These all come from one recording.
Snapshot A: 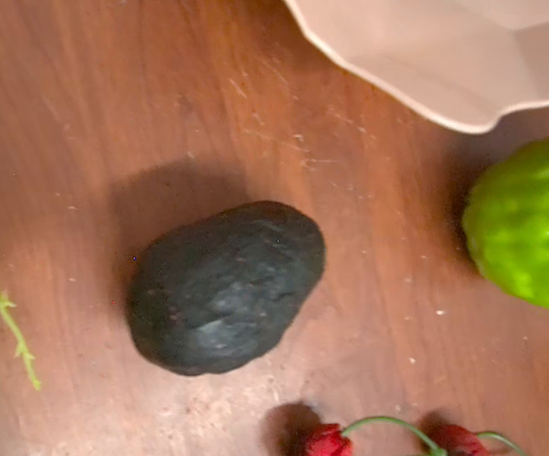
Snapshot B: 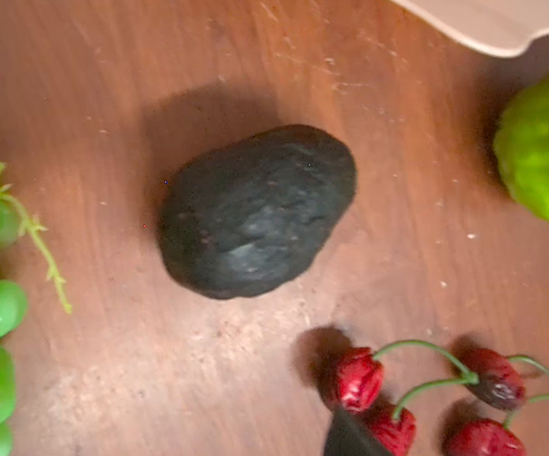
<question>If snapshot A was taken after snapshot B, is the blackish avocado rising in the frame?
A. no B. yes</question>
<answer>A</answer>
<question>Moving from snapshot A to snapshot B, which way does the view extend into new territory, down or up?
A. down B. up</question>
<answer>A</answer>
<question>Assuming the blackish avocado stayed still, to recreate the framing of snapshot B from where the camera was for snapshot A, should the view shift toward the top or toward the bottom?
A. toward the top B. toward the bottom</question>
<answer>B</answer>
